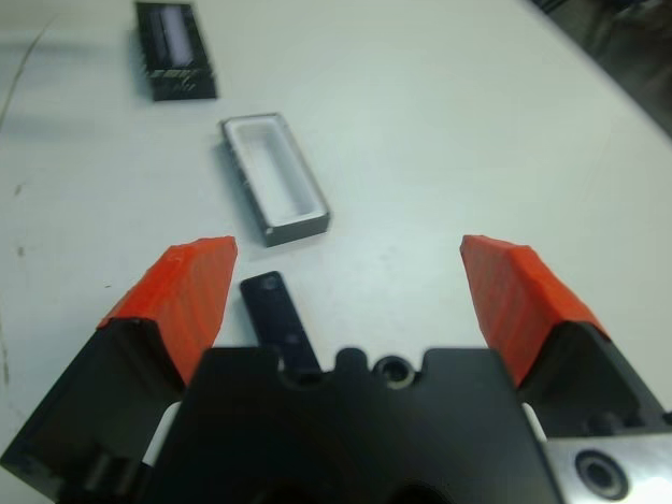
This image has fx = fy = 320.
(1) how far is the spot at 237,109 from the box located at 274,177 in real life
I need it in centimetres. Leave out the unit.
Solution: 8.5
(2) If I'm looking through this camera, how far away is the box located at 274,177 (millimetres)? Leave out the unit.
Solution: 250
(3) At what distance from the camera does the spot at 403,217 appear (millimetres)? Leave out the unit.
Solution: 265
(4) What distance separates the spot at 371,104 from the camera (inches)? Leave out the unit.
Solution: 12.8
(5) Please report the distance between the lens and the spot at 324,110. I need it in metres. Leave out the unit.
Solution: 0.308
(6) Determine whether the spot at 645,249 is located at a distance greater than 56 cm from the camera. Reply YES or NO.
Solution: NO
